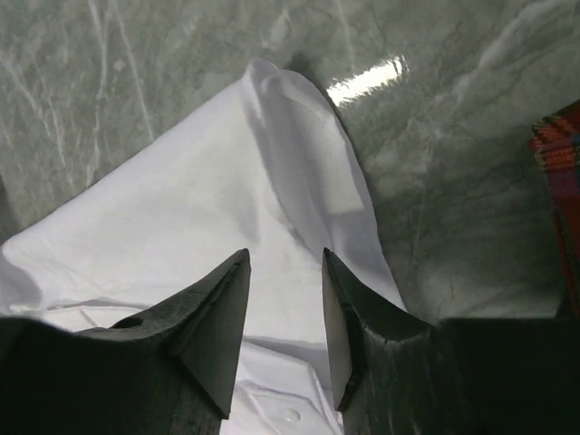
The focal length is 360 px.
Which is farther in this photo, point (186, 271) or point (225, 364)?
point (186, 271)

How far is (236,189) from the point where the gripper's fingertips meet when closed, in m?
0.04

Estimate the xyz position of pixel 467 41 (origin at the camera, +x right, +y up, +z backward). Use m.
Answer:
(0.053, 0.055, -0.110)

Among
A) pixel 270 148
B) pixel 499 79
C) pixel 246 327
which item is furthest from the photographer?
pixel 246 327

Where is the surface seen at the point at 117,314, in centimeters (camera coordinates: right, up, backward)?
(-14.6, -8.0, -28.8)

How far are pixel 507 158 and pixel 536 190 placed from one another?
1.4cm

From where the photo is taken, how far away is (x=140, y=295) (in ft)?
0.88

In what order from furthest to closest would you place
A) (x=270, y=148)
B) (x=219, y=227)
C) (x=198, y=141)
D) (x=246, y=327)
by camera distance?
(x=246, y=327) → (x=219, y=227) → (x=198, y=141) → (x=270, y=148)

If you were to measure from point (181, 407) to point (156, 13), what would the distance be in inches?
6.79

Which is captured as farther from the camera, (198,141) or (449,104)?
(198,141)

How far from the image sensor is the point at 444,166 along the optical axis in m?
0.13

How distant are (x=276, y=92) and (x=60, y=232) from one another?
222mm

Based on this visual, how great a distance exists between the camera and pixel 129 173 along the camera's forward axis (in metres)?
0.20

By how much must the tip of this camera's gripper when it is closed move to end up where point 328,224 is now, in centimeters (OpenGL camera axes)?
(1.9, 1.5, -0.9)

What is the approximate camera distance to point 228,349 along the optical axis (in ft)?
0.35

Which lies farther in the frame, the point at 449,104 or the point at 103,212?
the point at 103,212

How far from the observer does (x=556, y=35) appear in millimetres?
100

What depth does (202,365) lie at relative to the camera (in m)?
0.08

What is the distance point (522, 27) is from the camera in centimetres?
10.3

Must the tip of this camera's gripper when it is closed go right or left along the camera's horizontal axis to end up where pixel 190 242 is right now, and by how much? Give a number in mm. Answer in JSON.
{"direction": "left", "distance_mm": 56}

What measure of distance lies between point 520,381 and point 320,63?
13.0 centimetres

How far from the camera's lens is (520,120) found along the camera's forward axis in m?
0.11

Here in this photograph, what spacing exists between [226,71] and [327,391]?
16.6 cm

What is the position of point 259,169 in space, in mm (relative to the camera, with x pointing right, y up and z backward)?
(-15, 19, -145)

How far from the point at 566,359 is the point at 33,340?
0.05m

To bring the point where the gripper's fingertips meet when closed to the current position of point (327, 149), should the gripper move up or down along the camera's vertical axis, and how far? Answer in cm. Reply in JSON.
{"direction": "up", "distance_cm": 4.5}

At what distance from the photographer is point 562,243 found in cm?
10.0
